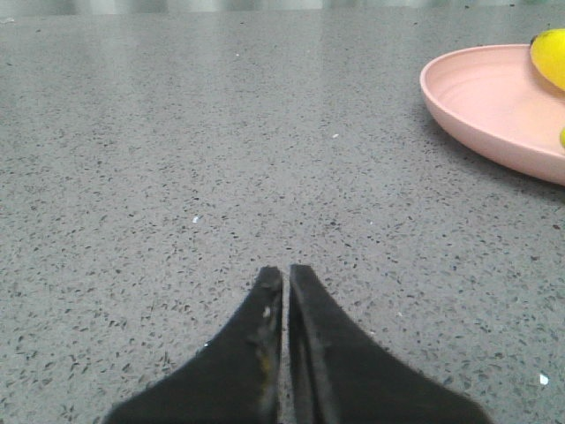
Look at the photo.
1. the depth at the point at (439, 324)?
6.4 inches
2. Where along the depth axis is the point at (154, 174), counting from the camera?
10.1 inches
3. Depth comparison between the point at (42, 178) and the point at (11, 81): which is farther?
the point at (11, 81)
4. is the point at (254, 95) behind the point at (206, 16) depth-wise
no
